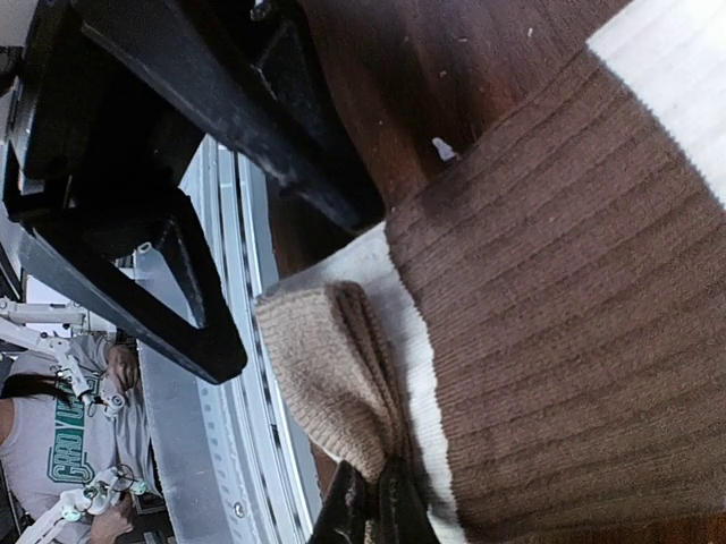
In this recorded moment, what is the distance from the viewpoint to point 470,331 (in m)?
0.079

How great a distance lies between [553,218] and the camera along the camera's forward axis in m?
0.067

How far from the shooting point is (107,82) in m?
0.073

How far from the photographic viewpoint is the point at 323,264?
11.1 cm

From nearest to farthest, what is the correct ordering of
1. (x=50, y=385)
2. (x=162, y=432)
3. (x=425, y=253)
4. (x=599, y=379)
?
(x=599, y=379), (x=425, y=253), (x=162, y=432), (x=50, y=385)

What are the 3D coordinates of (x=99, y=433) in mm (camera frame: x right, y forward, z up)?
(-651, 719, -399)

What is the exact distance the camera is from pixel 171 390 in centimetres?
32.8

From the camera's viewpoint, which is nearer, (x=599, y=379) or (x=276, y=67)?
(x=599, y=379)

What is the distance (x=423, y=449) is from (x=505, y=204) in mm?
59

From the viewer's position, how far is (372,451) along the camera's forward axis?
83 millimetres

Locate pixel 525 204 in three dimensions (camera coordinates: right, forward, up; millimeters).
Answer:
(31, 71, 13)

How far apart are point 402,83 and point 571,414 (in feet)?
0.305

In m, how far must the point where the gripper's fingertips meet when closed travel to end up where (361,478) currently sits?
0.012

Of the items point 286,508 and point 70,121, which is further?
point 286,508

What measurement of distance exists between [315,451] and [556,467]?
0.095 meters

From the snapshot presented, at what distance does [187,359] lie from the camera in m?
0.092

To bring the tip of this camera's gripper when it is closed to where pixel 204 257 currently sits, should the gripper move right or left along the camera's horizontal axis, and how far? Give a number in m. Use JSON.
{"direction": "left", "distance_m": 0.055}

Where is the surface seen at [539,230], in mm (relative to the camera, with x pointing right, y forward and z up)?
(33, 69, 7)

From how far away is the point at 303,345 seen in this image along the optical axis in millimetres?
93

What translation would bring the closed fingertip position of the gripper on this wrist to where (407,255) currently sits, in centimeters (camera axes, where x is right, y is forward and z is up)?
(0.8, 0.0, 5.8)

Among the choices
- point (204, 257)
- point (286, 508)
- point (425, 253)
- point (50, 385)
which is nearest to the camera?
point (425, 253)

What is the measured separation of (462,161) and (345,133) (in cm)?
2.7

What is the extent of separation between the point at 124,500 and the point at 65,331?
436mm

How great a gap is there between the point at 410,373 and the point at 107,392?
0.979 meters

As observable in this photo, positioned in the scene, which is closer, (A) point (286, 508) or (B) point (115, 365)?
(A) point (286, 508)

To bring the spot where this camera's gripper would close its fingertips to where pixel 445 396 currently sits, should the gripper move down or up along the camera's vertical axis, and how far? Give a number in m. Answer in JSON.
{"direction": "up", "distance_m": 0.026}

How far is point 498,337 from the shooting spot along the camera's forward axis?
0.075m
